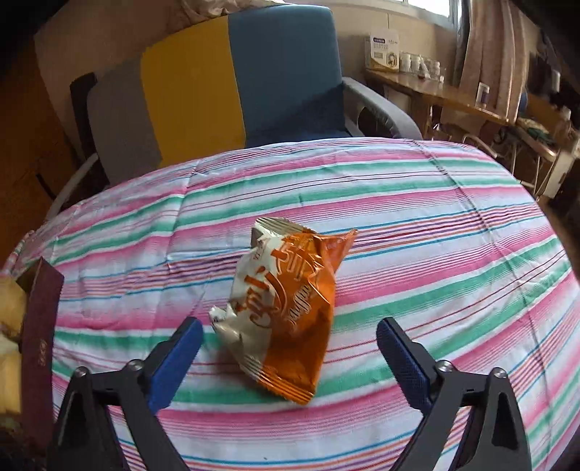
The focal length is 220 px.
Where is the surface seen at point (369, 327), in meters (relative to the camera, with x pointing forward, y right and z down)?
(0.145, 0.056, 0.051)

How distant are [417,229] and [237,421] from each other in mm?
220

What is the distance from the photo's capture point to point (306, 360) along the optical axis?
0.395 ft

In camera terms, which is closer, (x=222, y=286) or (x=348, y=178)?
(x=222, y=286)

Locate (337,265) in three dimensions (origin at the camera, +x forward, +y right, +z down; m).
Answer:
(0.142, 0.031, 0.007)

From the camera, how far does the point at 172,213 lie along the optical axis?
0.784ft

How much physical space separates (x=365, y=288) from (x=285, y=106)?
2.409 ft

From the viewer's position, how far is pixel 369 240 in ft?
0.62

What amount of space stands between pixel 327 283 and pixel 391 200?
0.14 metres

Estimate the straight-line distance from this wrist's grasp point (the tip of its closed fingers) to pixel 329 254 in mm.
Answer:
44

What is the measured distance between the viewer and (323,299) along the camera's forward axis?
0.12 metres

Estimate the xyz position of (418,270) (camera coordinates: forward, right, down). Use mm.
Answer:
(164, 108, 13)

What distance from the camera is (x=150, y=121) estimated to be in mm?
633

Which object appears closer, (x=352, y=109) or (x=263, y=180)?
(x=263, y=180)

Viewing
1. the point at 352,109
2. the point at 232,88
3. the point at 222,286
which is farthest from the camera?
the point at 352,109

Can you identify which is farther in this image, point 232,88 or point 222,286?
point 232,88

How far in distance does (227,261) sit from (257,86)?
0.71 meters

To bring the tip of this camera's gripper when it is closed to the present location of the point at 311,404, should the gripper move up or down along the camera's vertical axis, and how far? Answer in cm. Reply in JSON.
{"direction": "down", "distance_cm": 5.9}

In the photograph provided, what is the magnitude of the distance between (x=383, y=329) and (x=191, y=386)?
0.442 feet

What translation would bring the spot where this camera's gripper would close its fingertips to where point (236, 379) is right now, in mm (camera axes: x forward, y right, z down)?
(3, -37, 49)

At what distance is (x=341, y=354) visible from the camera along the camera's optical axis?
0.448 ft

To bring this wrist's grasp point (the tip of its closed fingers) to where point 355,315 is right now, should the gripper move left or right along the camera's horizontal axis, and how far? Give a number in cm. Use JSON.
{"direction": "right", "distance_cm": 4.6}

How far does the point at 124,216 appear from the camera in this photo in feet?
0.84

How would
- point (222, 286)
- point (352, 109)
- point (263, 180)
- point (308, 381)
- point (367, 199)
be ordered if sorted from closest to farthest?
point (308, 381) < point (222, 286) < point (367, 199) < point (263, 180) < point (352, 109)

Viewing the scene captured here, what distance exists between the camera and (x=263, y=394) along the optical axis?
126 millimetres

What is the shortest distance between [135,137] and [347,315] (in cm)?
100.7

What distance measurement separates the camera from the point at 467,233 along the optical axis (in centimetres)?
17.9
